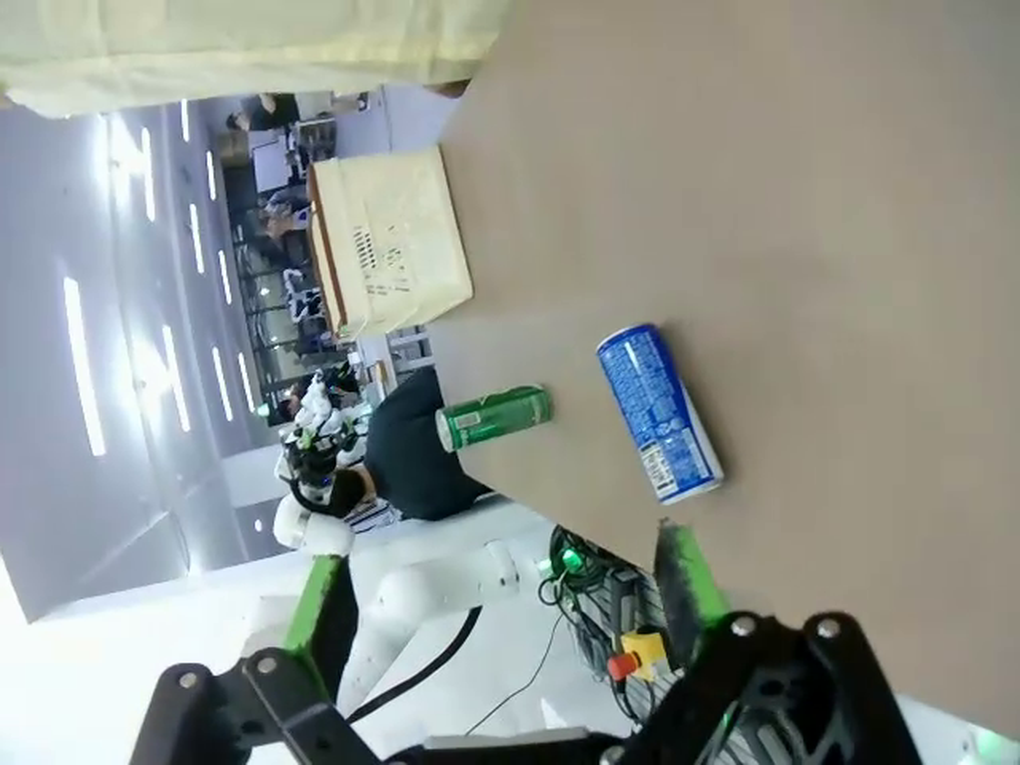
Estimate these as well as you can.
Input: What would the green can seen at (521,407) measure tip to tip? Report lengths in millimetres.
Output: 138 millimetres
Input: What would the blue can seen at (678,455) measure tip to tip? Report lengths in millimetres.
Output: 131 millimetres
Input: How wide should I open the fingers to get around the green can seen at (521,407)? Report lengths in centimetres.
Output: 5.0 centimetres
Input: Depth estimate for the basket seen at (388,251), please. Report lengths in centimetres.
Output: 81.4 centimetres
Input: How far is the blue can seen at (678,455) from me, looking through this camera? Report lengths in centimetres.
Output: 39.6 centimetres
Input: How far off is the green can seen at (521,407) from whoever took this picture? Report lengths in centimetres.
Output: 68.4 centimetres
